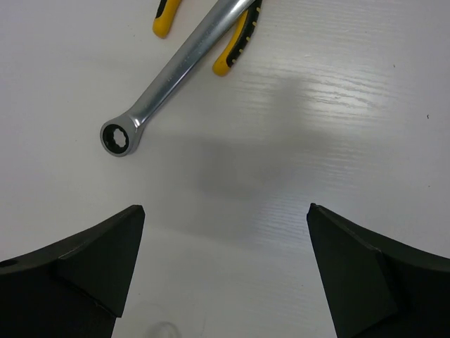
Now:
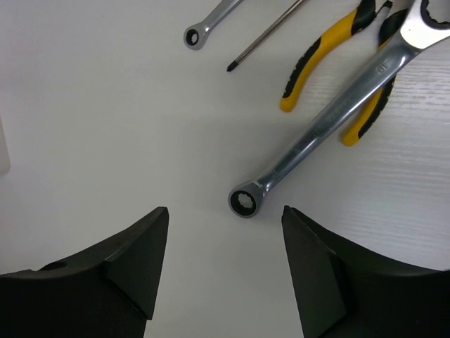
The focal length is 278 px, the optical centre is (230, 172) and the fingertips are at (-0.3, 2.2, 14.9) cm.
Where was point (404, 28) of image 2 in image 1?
out of view
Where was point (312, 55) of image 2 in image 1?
out of view
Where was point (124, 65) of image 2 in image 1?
out of view
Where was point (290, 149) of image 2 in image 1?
[162, 78]
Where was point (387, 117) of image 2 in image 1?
[256, 46]
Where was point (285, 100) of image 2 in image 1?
[157, 21]
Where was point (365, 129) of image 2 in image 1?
[234, 56]
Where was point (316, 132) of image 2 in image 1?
[187, 57]
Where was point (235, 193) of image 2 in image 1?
[108, 128]
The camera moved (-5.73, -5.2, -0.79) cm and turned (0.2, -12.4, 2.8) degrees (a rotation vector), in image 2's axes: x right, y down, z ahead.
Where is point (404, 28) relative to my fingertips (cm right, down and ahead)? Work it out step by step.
Same point in image 1: out of view, so can't triangulate
Depth by eye ≈ 16.8 cm
Right of the camera ≈ 10.7 cm
Down from the camera ≈ -8.8 cm
Offset = (right, down, depth) - fingertips = (10.7, -8.8, 16.8) - (-0.3, 2.2, 14.9) = (11.0, -11.0, 1.9) cm
Between the fingers? no
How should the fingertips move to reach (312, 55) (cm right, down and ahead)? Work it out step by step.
Same point in image 1: out of view, so can't triangulate
Depth by eye ≈ 19.7 cm
Right of the camera = (x - centre x) · depth / focal length = (312 - 230) · 19.7 / 278 = 5.8 cm
Down from the camera = (y - centre y) · depth / focal length = (55 - 172) · 19.7 / 278 = -8.3 cm
Offset = (right, down, depth) - fingertips = (5.8, -8.3, 19.7) - (-0.3, 2.2, 14.9) = (6.1, -10.5, 4.8) cm
Between the fingers? no
